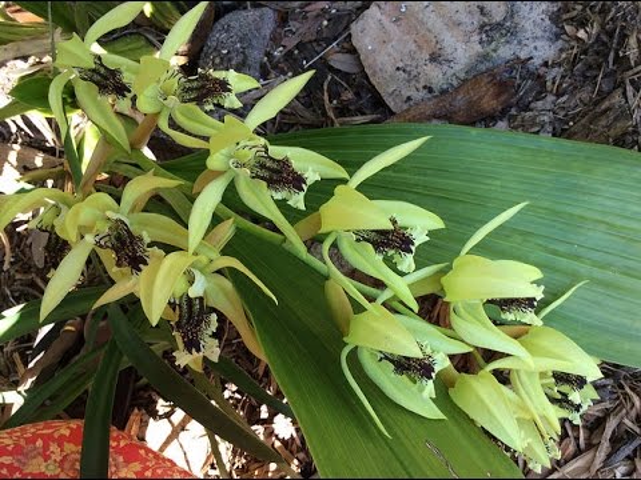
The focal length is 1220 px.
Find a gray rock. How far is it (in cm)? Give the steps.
Position in the image: (239, 42)
Endpoints: (200, 67), (274, 12)
Apparent size = sqrt((274 - 200)**2 + (67 - 12)**2) = 92 px
True size ~ 6.0 cm
Depth = focal length * true size / apparent size = 1220 * 6.0 / 92 = 79.6 cm
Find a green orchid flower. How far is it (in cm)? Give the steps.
Position in the image: (261, 167)
Endpoints: (191, 250), (313, 71)
Apparent size = sqrt((313 - 191)**2 + (250 - 71)**2) = 217 px
True size ~ 10.0 cm
Depth = focal length * true size / apparent size = 1220 * 10.0 / 217 = 56.2 cm
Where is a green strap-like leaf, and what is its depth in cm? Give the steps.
Position in the image: (182, 390)
Endpoints: (110, 324), (278, 462)
Apparent size = sqrt((278 - 110)**2 + (462 - 324)**2) = 217 px
True size ~ 10.7 cm
Depth = focal length * true size / apparent size = 1220 * 10.7 / 217 = 60.2 cm
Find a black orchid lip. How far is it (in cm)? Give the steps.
Position in the image: (387, 239)
Endpoints: (354, 234), (413, 243)
Apparent size = sqrt((413 - 354)**2 + (243 - 234)**2) = 60 px
True size ~ 2.7 cm
Depth = focal length * true size / apparent size = 1220 * 2.7 / 60 = 54.9 cm
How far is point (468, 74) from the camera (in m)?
0.79
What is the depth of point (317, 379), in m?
0.56
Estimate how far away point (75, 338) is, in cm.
74.7
